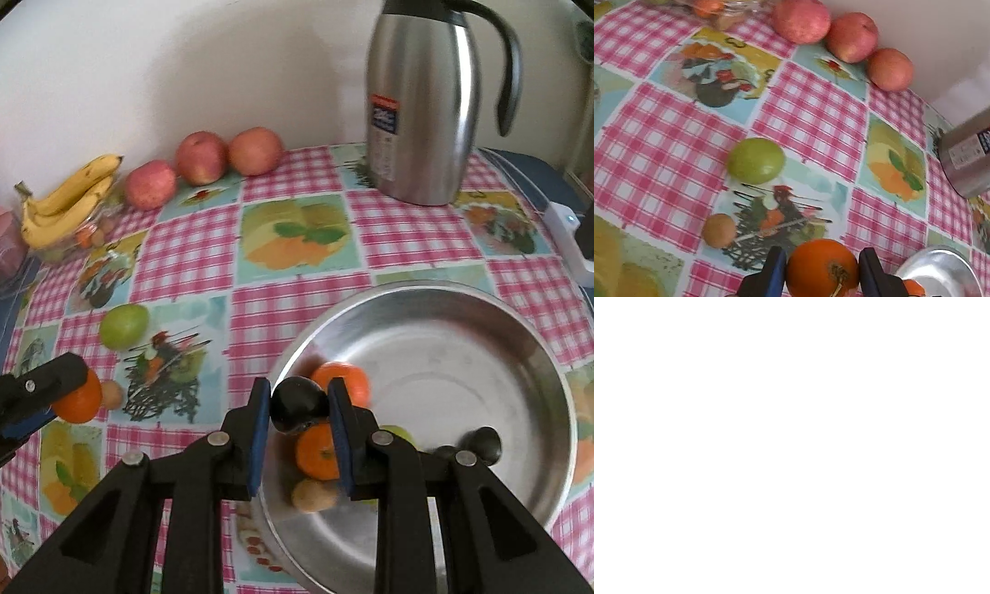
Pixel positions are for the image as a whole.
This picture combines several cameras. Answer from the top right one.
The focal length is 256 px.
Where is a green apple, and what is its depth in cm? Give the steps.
Position in the image: (755, 160)
Opposite edges: (749, 185), (761, 137)
Apparent span = sqrt((761 - 749)^2 + (185 - 137)^2) = 49 px
Actual span: about 4.0 cm
Distance = focal length * actual span / apparent span = 256 * 4.0 / 49 = 20.9 cm
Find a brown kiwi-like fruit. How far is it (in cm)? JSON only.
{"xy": [719, 230], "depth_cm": 17.3}
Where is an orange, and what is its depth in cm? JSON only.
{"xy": [822, 274], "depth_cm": 10.2}
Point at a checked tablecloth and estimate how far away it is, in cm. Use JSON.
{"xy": [657, 160], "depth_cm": 18.3}
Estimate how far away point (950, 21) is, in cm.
30.4
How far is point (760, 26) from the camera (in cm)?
30.3
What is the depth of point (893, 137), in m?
0.342
